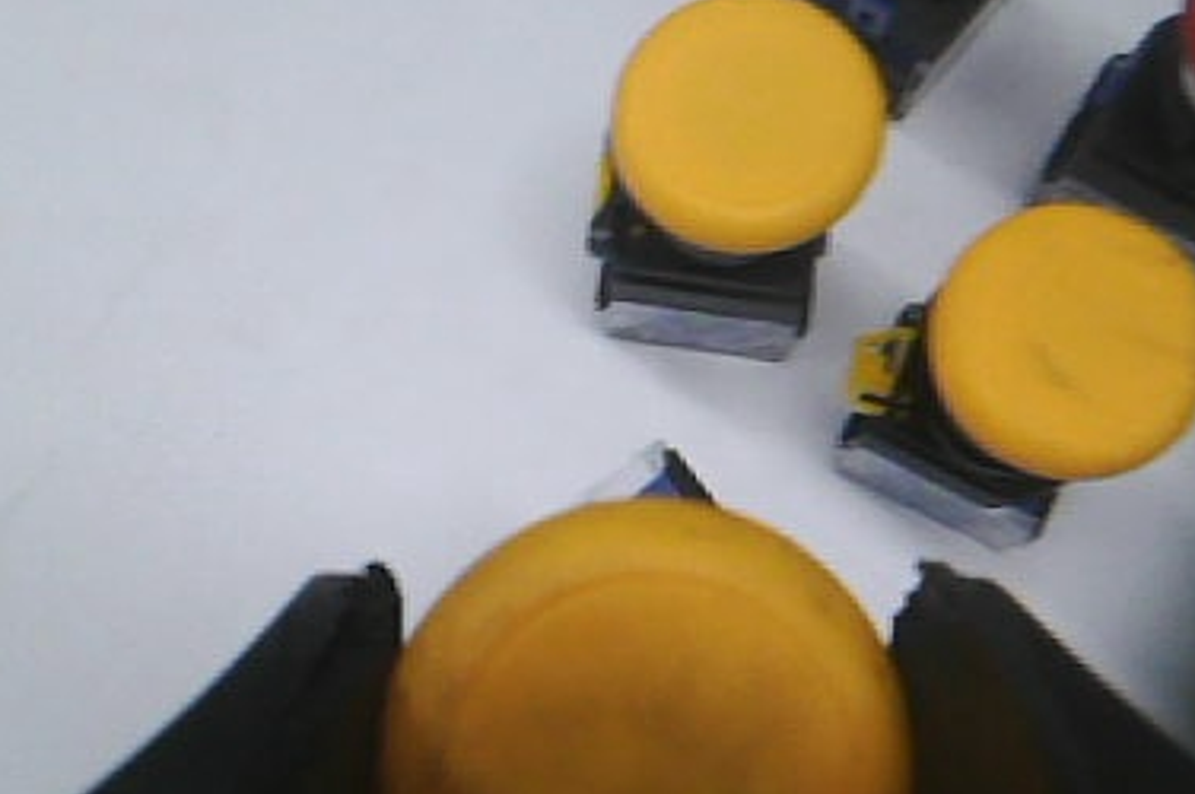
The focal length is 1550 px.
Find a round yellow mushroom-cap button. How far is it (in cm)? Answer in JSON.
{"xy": [649, 776], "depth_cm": 10.5}
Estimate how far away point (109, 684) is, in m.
0.263
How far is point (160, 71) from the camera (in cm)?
29.3
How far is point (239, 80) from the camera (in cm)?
29.3
